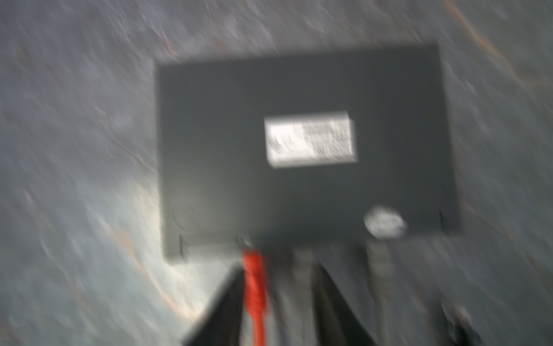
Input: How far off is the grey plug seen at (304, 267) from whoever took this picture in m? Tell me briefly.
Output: 0.114 metres, roughly.
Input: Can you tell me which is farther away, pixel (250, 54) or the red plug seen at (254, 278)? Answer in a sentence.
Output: I think pixel (250, 54).
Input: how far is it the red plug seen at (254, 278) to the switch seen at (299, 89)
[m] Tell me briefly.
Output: Roughly 0.101 metres in a straight line.
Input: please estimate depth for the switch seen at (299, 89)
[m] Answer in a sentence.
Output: I'd estimate 0.108 metres.
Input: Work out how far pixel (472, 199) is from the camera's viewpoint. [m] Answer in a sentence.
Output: It's roughly 0.130 metres from the lens.
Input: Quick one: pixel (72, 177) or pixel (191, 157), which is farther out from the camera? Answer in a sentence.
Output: Pixel (72, 177) is the more distant one.
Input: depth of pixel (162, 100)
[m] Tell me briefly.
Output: Depth: 0.106 metres.
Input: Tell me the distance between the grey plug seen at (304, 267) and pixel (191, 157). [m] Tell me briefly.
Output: Looks like 0.086 metres.
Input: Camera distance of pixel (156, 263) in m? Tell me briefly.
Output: 0.124 metres.
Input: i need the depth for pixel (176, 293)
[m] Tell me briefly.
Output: 0.123 metres or so.
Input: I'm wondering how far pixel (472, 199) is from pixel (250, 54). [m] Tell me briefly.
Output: About 0.175 metres, straight-line.
